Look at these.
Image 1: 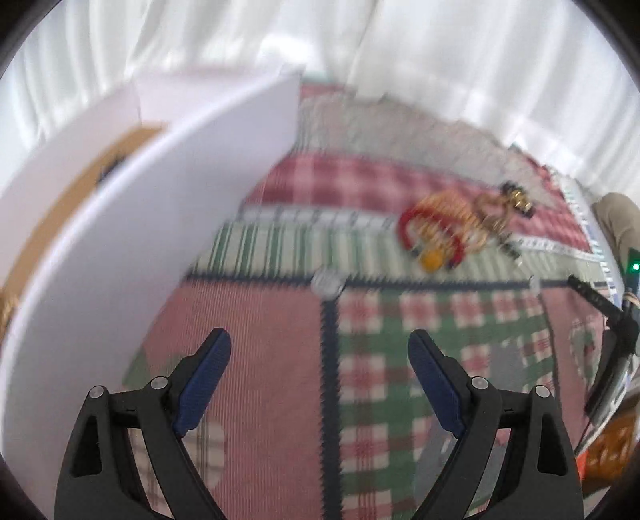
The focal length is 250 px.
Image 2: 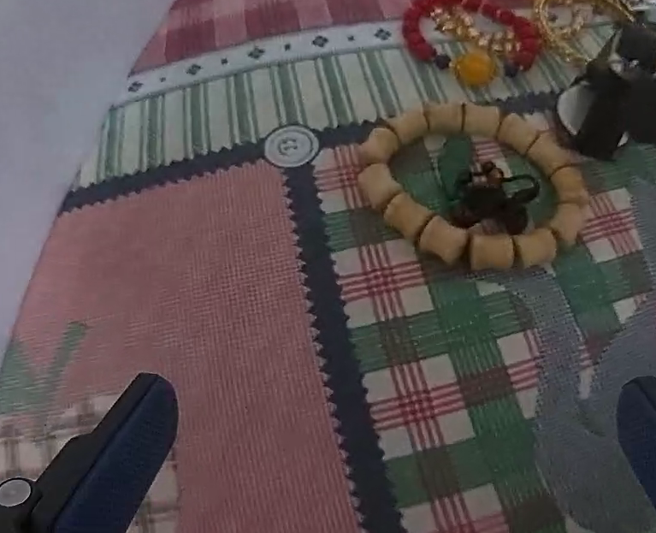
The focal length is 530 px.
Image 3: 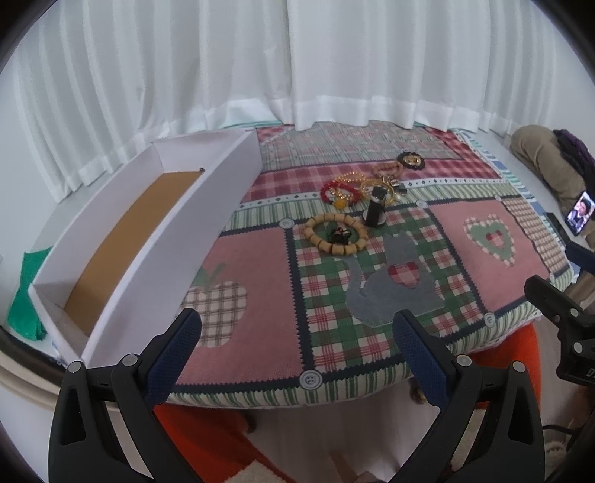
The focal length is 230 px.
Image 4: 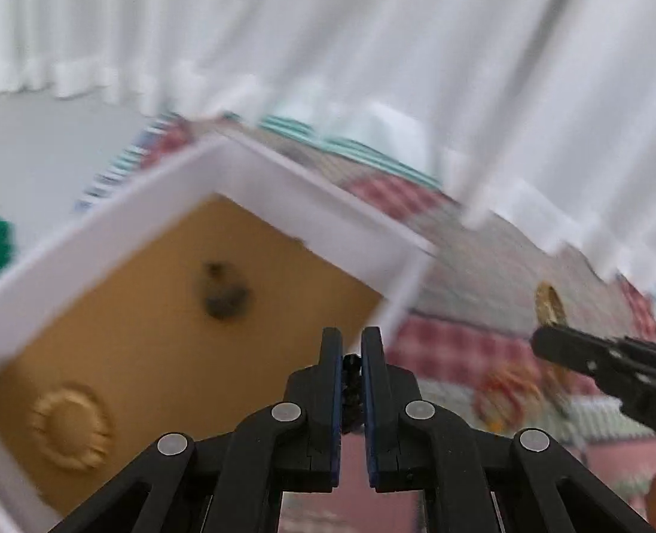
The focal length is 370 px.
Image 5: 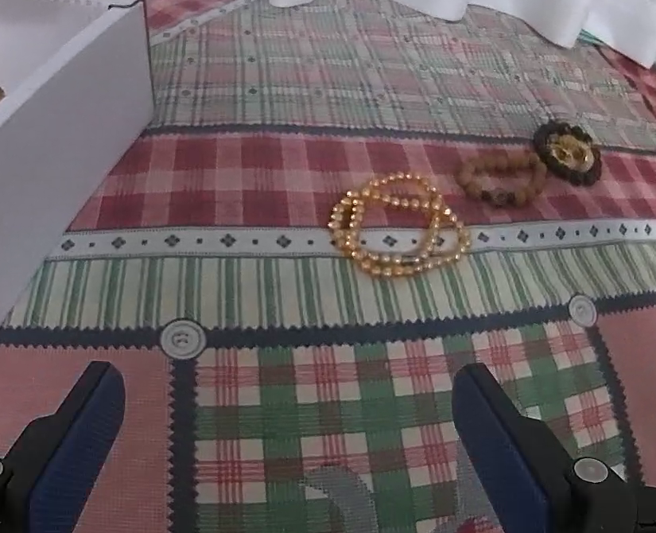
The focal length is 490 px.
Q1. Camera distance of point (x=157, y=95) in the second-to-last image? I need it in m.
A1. 0.593 m

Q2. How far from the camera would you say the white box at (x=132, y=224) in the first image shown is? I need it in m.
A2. 0.102 m

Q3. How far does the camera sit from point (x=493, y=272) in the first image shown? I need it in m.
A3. 0.205 m

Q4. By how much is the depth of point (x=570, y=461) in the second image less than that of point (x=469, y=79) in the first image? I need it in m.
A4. 0.150 m

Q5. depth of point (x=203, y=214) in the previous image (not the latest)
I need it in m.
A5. 0.480 m

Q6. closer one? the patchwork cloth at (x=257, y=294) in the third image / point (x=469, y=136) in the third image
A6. the patchwork cloth at (x=257, y=294) in the third image

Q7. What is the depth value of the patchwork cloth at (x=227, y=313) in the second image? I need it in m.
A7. 0.193 m

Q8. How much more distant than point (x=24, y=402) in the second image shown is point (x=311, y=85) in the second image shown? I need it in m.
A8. 0.056 m

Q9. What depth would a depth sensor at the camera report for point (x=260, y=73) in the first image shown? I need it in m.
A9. 0.193 m

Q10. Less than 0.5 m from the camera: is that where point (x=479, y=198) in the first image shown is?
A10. yes

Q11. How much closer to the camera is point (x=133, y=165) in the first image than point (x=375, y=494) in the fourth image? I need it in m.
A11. 0.216 m

